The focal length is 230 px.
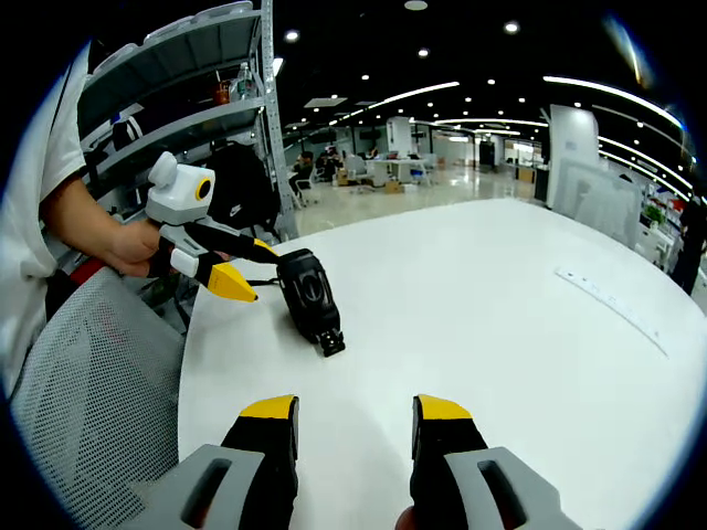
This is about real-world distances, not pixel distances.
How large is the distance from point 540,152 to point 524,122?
1.07 m

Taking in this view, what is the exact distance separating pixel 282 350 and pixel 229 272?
114 millimetres

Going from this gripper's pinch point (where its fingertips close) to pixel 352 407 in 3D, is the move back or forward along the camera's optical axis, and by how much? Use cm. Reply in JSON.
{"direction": "forward", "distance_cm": 5.5}

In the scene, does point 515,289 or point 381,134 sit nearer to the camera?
point 515,289

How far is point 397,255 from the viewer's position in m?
0.43

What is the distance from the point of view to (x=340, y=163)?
5261mm

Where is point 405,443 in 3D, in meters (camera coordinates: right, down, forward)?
(0.037, 0.126, 0.146)

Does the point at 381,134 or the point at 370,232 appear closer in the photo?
the point at 370,232

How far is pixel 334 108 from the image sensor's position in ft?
16.22

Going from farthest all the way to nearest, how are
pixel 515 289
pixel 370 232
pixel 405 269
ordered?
pixel 370 232 > pixel 405 269 > pixel 515 289

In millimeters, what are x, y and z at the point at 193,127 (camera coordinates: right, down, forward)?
(-673, -626, 631)

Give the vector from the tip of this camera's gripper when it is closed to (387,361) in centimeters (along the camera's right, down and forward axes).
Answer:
(2.6, 2.1, 9.8)

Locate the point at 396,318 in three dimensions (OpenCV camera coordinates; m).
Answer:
(0.047, 0.048, 0.279)

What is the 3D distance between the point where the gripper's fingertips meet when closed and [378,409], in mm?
72

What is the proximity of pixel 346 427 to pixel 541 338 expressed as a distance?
23.2cm

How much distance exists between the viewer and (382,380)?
0.20 metres

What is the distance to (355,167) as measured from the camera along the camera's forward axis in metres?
4.92

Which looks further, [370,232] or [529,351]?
[370,232]

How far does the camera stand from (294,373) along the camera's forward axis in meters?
0.22

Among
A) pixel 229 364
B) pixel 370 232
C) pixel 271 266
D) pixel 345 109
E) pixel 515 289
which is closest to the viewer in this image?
pixel 229 364

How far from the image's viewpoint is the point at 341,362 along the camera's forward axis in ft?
0.75

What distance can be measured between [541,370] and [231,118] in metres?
1.25

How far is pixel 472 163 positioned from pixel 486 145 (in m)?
0.76

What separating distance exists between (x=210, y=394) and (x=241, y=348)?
76mm

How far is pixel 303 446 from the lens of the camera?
149 mm

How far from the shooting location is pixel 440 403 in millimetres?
91

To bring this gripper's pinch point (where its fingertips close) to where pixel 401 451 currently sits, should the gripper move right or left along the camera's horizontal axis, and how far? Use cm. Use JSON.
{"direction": "right", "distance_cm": 2.9}
